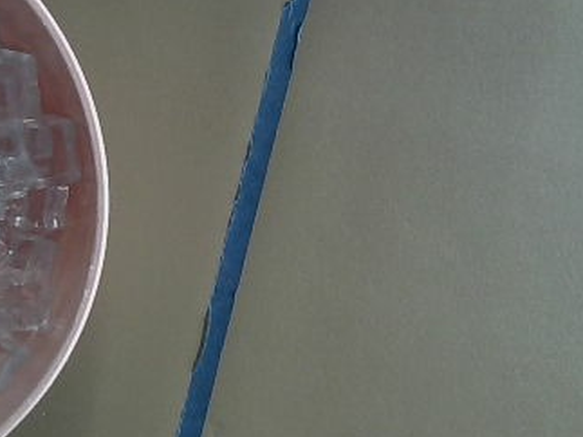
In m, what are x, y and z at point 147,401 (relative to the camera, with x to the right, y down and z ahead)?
(-0.061, 0.078, 0.351)

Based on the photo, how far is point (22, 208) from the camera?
0.978 feet

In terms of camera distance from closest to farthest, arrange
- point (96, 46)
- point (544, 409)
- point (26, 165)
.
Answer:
point (26, 165)
point (96, 46)
point (544, 409)

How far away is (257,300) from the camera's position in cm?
35.4

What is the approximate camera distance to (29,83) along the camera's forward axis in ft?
0.976

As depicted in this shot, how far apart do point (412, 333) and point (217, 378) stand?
8.5cm

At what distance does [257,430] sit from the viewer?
1.168 feet

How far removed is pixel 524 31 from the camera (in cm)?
36.1

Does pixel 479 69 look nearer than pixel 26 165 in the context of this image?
No

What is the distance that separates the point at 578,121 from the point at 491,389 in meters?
0.120

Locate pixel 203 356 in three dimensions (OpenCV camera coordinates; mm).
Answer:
(-38, 59, 353)

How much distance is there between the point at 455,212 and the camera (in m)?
0.361

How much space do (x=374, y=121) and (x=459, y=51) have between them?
0.046 meters

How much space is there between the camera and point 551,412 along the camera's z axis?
14.48 inches

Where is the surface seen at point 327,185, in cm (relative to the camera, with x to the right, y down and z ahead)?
(1.5, -1.4, 35.6)

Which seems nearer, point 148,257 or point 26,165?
point 26,165

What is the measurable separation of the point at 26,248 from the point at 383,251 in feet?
0.486

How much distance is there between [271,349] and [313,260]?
0.042 metres

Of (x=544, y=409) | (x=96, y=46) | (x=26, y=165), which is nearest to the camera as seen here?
(x=26, y=165)

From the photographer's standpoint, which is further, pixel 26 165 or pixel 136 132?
pixel 136 132

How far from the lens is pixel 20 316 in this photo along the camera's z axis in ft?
0.983

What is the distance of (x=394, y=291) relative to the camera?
0.360m

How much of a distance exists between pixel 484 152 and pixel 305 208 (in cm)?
7.9
